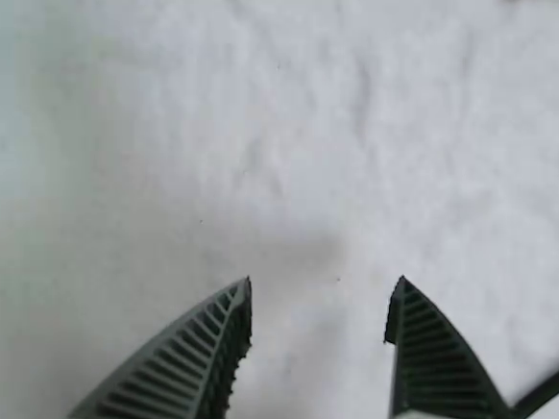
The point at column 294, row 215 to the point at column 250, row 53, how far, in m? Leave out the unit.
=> 0.059
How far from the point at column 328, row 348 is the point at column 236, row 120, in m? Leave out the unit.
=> 0.087
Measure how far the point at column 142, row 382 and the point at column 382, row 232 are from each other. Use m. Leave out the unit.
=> 0.091
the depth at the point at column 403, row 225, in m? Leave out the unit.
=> 0.145
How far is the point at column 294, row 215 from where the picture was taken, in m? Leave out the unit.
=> 0.152
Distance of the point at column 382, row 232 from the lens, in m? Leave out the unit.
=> 0.147
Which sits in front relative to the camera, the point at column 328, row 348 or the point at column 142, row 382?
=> point at column 142, row 382
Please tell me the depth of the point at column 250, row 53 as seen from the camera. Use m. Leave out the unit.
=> 0.152
